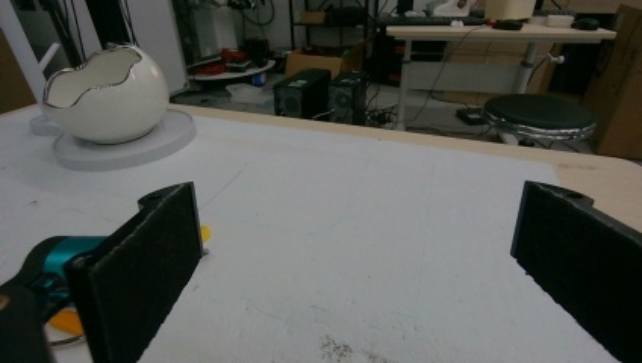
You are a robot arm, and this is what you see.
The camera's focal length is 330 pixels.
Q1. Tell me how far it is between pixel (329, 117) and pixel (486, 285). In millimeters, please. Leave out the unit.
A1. 1694

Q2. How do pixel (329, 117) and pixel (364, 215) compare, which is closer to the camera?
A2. pixel (364, 215)

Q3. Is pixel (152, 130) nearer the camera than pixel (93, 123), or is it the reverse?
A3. pixel (93, 123)

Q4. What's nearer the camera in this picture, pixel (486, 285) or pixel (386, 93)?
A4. pixel (486, 285)

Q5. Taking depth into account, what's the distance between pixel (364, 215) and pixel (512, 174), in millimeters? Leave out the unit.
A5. 173

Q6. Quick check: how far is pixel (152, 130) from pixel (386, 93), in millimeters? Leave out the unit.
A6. 2372

